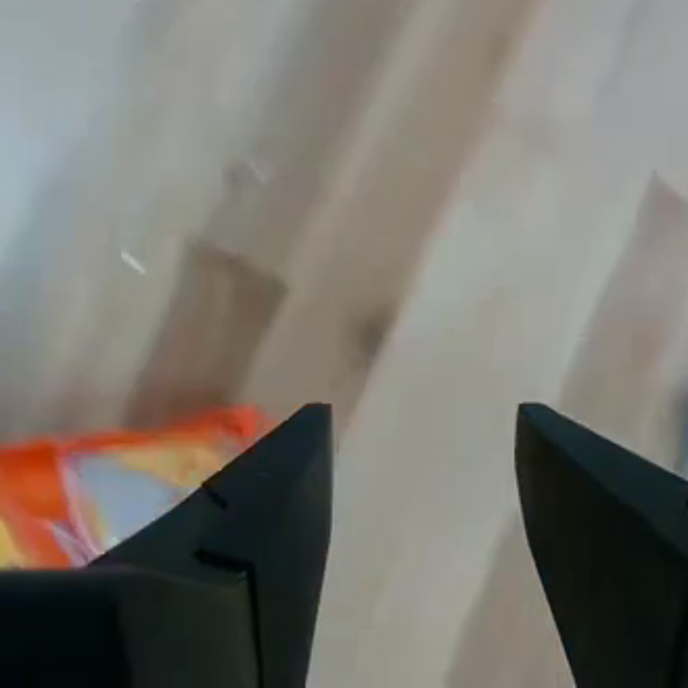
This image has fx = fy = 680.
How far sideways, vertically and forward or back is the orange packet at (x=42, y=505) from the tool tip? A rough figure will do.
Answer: Left by 4 inches; down by 2 inches; forward by 2 inches
